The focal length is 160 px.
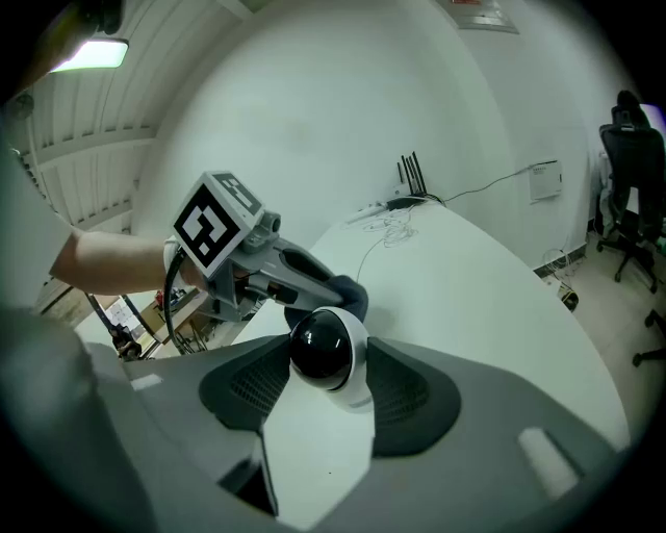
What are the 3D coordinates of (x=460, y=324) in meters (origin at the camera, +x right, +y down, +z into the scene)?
(0.163, 0.079, 0.158)

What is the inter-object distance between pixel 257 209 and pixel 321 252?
1.626 ft

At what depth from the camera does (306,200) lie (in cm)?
102.3

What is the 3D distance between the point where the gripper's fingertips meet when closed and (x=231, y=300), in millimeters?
96

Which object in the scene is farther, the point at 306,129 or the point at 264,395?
the point at 306,129

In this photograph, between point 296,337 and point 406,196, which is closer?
point 296,337

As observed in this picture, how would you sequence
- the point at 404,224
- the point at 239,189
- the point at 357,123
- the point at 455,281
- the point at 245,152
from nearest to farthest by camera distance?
the point at 239,189 < the point at 455,281 < the point at 404,224 < the point at 357,123 < the point at 245,152

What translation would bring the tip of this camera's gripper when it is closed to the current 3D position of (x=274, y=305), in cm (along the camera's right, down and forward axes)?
(-15.1, 6.9, 30.8)

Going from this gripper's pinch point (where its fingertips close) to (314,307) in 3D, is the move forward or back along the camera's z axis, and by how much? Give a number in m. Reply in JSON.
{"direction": "forward", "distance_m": 0.052}

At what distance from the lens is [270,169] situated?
96.5 cm

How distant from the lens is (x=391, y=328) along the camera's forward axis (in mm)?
208

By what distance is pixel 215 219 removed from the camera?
0.341 feet

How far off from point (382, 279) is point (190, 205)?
0.32 m

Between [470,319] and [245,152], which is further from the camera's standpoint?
[245,152]

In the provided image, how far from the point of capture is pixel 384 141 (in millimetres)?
737

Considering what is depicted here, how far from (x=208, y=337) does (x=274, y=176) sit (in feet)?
7.53

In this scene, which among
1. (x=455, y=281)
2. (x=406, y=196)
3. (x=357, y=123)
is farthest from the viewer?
(x=357, y=123)

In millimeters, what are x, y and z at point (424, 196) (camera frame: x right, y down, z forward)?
(418, -294, 616)

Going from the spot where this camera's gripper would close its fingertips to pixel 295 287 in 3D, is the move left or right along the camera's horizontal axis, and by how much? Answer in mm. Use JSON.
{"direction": "left", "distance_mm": 27}

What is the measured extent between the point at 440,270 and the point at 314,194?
0.92m

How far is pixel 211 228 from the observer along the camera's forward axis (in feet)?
0.35

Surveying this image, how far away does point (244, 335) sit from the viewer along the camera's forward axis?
33.7 cm

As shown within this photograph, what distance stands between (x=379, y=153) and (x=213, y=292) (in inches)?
39.40

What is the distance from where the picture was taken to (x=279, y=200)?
41.95 inches

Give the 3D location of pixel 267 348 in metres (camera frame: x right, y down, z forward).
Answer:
(-0.034, 0.047, 0.076)

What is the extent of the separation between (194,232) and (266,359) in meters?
0.12

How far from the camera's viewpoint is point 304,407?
0.15m
